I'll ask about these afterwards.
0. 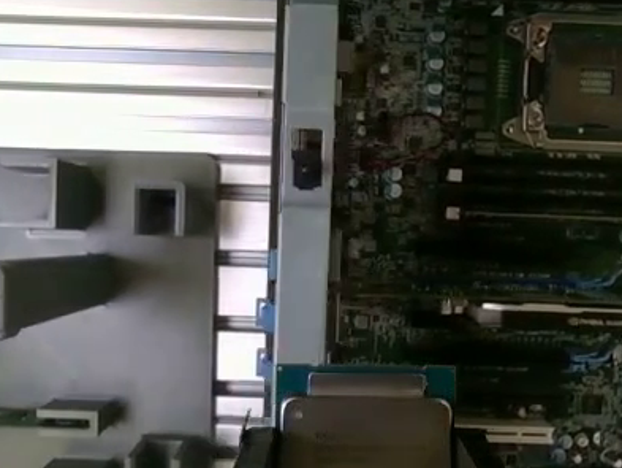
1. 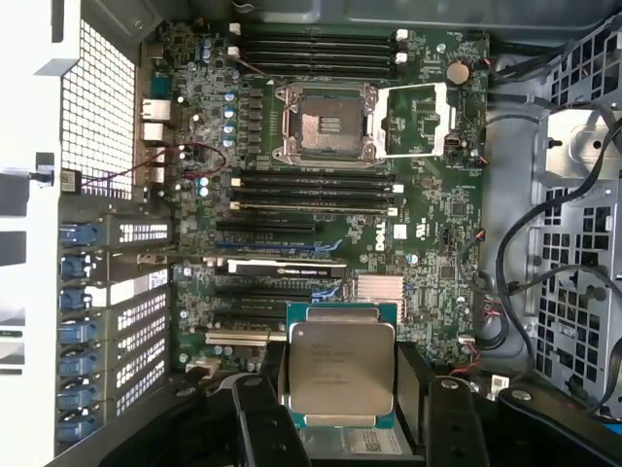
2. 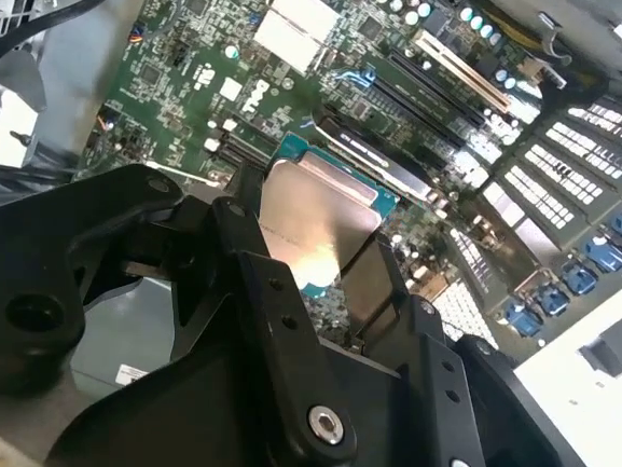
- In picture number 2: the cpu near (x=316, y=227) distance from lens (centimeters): 15
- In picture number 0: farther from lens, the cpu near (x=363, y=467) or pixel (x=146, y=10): pixel (x=146, y=10)
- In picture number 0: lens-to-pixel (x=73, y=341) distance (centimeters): 37
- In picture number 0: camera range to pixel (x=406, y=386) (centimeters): 16
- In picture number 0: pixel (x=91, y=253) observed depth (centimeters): 37
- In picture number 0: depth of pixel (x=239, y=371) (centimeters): 38
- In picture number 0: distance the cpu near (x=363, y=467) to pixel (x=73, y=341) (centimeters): 27
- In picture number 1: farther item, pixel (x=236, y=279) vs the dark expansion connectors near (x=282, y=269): pixel (x=236, y=279)
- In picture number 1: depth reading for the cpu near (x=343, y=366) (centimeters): 16
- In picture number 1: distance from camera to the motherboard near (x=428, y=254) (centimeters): 36
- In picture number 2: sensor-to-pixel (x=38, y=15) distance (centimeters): 29
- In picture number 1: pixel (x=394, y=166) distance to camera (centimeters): 35
